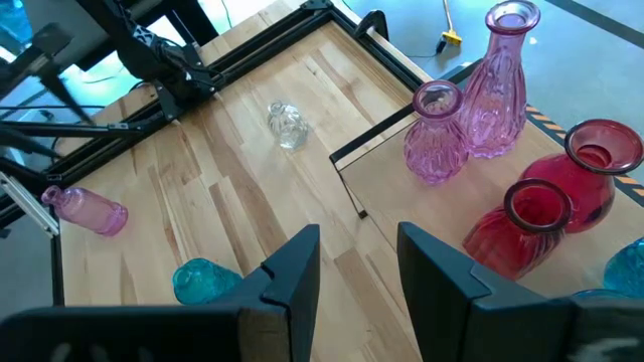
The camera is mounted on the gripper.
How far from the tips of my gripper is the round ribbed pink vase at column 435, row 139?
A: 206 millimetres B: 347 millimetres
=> A: 206 millimetres
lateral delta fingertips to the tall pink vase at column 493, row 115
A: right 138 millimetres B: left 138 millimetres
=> A: right 138 millimetres
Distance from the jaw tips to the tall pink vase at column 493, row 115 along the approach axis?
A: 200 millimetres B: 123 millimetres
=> A: 200 millimetres
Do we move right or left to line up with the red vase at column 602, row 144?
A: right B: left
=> A: right
